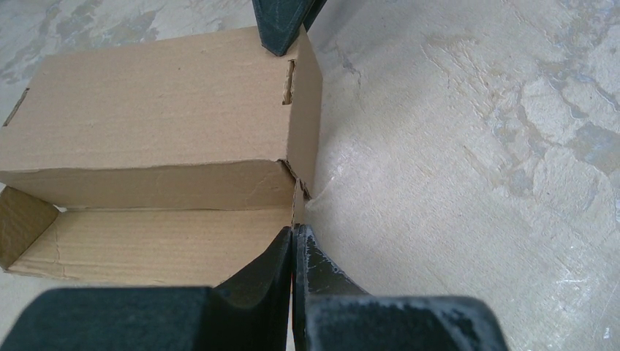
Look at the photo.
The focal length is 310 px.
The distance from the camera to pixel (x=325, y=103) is 21cm.
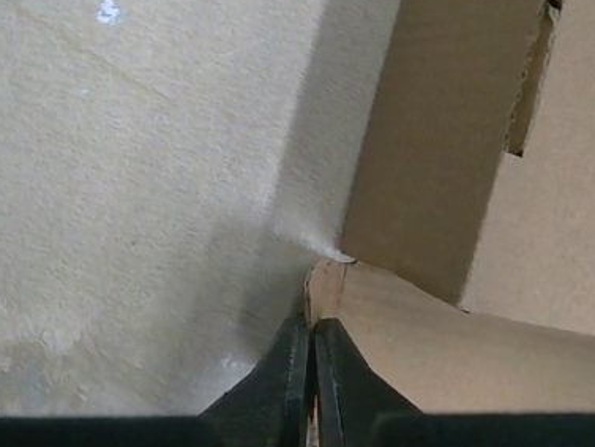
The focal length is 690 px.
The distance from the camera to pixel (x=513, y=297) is 13cm.
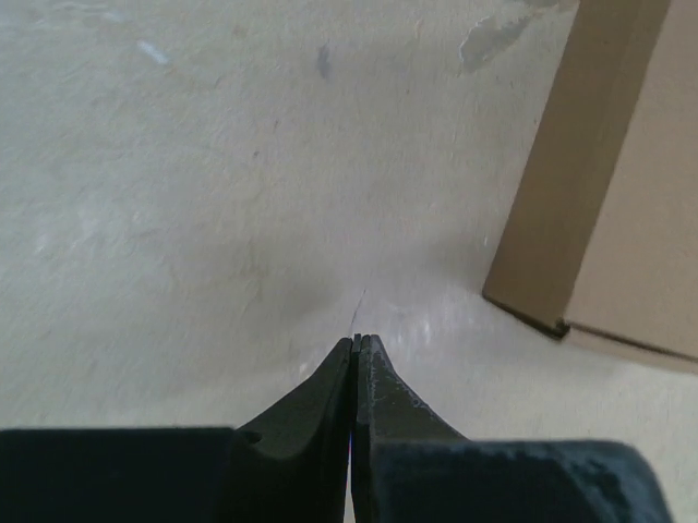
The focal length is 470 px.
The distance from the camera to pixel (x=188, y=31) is 15cm.
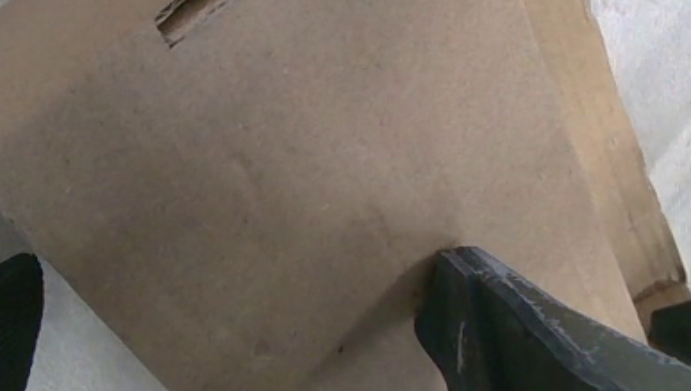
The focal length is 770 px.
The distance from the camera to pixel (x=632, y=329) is 18cm.
